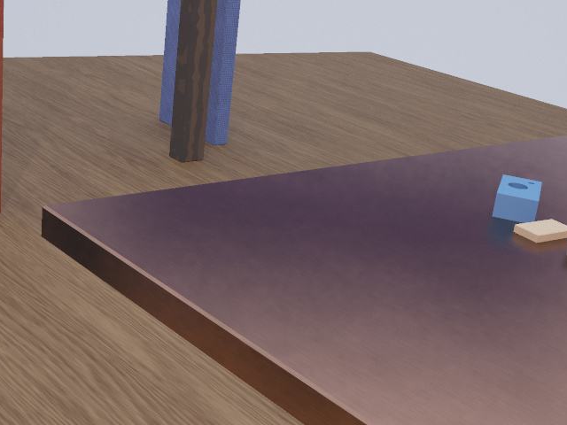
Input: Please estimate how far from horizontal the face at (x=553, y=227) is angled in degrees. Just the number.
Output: 2
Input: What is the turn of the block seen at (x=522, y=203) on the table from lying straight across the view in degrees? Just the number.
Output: 72
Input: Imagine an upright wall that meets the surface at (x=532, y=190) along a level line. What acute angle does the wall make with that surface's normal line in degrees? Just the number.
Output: 0
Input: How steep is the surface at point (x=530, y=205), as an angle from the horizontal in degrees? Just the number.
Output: 90
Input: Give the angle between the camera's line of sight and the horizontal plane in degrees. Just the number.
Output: 19
